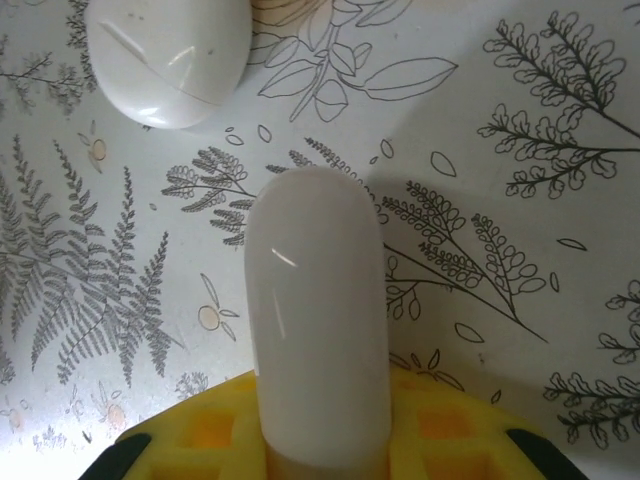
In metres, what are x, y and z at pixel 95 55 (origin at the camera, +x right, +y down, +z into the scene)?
(-0.061, -0.050, 0.104)

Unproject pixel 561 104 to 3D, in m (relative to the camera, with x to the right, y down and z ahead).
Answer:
(0.045, -0.026, 0.073)

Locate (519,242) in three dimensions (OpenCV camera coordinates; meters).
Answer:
(0.040, 0.001, 0.078)

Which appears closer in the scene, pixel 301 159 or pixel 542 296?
pixel 542 296

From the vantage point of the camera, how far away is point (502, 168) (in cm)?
7.9

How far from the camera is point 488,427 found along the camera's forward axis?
0.208 ft

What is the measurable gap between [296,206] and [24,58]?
168 mm

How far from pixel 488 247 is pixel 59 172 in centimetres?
15.6

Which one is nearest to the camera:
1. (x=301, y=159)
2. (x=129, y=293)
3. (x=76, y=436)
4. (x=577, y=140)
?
(x=577, y=140)

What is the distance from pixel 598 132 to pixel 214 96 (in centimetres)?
8.5

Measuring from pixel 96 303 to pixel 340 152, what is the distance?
11.3cm

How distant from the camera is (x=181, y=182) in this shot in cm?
12.0

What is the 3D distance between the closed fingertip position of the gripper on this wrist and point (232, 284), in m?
0.042

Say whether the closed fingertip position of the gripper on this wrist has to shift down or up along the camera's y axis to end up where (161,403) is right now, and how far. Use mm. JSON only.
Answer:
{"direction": "down", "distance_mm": 21}

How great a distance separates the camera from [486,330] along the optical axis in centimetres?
8.3

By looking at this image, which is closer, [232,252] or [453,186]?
[453,186]

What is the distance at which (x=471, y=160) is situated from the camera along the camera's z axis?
0.081 meters

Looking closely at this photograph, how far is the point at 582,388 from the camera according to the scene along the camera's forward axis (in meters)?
0.076

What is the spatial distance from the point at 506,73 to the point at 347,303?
0.058 meters

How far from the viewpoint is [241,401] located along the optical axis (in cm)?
7.4

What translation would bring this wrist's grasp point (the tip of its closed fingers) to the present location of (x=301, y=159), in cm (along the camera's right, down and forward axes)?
(-0.7, -5.6, 0.7)

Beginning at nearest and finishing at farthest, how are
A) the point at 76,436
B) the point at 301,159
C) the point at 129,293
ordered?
the point at 301,159, the point at 129,293, the point at 76,436

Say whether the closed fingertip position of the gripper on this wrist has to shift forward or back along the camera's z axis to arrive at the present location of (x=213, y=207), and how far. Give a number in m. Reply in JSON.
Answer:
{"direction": "forward", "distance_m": 0.022}

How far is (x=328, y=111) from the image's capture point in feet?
0.313

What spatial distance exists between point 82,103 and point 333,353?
14.0 cm

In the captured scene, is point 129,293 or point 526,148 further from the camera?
point 129,293

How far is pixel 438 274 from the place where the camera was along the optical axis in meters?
0.087
